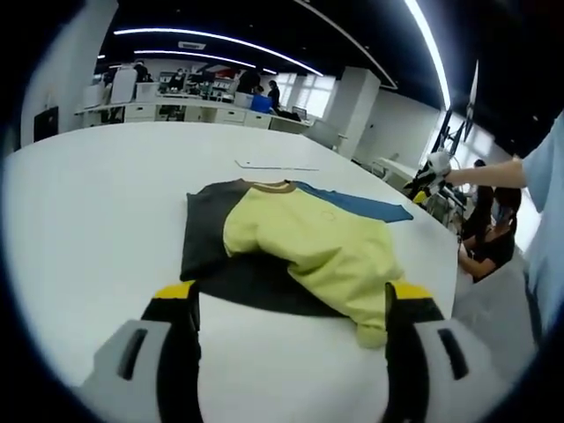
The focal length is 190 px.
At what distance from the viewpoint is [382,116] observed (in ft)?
13.581

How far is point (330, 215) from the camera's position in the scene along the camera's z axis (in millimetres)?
366

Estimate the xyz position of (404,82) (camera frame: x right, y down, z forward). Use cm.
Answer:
(276.0, -302.2, 304.5)

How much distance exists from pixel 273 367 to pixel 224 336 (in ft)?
0.182

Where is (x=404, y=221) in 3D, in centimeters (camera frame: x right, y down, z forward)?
(35.3, 4.1, 49.3)

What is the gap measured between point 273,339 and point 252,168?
40.2 cm

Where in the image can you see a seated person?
(489, 243)

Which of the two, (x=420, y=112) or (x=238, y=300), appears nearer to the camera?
(x=238, y=300)

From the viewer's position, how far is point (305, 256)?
0.198 meters

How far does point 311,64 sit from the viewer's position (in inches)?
168.21

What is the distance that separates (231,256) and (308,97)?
6.215 metres

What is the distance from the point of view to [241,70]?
4937 millimetres

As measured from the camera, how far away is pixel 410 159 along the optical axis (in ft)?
12.669

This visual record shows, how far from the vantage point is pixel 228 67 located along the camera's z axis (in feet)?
15.404

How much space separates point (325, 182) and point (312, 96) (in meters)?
5.783

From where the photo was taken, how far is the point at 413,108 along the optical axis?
3500 millimetres

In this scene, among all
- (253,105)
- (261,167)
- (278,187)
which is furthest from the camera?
(253,105)

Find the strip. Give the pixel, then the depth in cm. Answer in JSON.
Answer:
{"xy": [272, 168], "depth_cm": 50.7}

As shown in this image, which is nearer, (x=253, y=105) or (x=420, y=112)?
(x=253, y=105)
